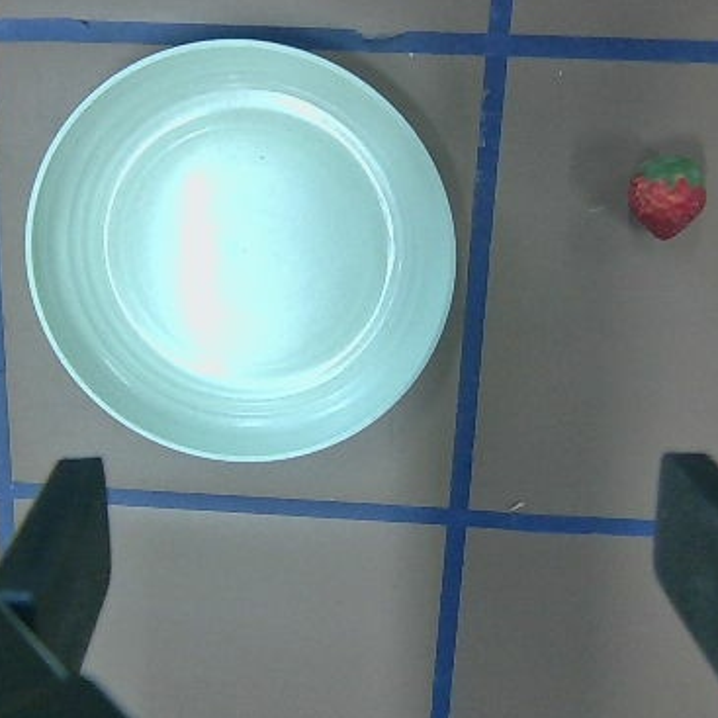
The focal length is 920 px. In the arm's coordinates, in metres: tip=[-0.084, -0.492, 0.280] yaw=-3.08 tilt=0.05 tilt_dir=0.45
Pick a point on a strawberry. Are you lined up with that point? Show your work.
Strawberry: pixel (666, 188)
Where the gripper would land: (381, 206)
Offset right in the image ≈ 0.123 m
Offset up in the image ≈ 0.009 m
Image right, in the arm's axes = (cos(yaw), sin(yaw)) = (cos(-3.08), sin(-3.08)) = (-0.998, -0.062)
Image up, in the arm's axes = (-sin(yaw), cos(yaw)) = (0.062, -0.998)
Move = offset right × image right + offset up × image up = 0.123 × (-0.998, -0.062) + 0.009 × (0.062, -0.998) = (-0.122, -0.017) m
Goal = tip + move = (-0.084, -0.492) + (-0.122, -0.017) = (-0.206, -0.509) m
Distance to move = √((-0.122)² + (-0.017)²) = 0.123 m
Lined up (within 0.02 m)? 0.123 ≥ 0.02, so no
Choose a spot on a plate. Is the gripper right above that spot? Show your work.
Plate: pixel (241, 237)
Where the gripper would land: (381, 206)
Offset right in the image ≈ -0.066 m
Offset up in the image ≈ -0.016 m
Image right, in the arm's axes = (cos(yaw), sin(yaw)) = (cos(-3.08), sin(-3.08)) = (-0.998, -0.062)
Image up, in the arm's axes = (-sin(yaw), cos(yaw)) = (0.062, -0.998)
Move = offset right × image right + offset up × image up = -0.066 × (-0.998, -0.062) + (-0.016) × (0.062, -0.998) = (0.065, 0.020) m
Goal = tip + move = (-0.084, -0.492) + (0.065, 0.020) = (-0.019, -0.472) m
Distance to move = √(0.065² + 0.020²) = 0.068 m
Lined up (within 0.02 m)? 0.068 ≥ 0.02, so no
